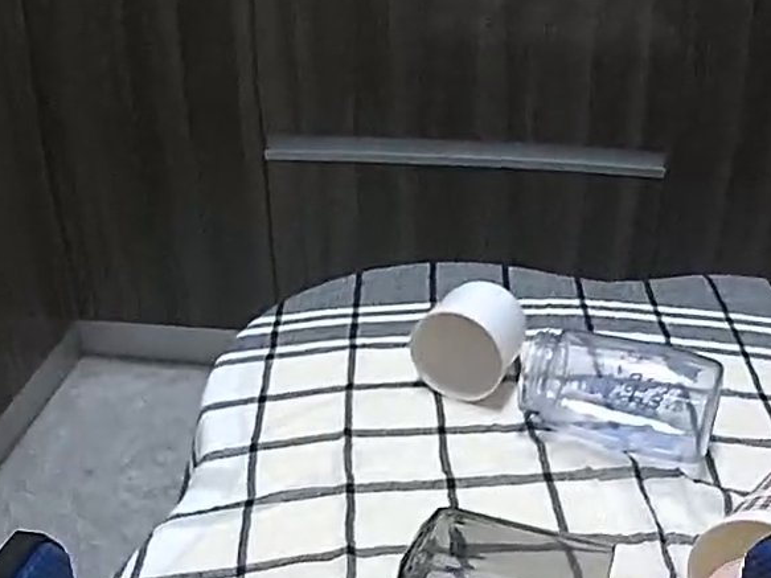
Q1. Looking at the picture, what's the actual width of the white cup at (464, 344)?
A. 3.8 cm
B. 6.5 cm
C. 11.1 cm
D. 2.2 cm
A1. B

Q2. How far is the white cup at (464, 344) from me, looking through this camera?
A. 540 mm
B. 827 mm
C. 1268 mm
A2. A

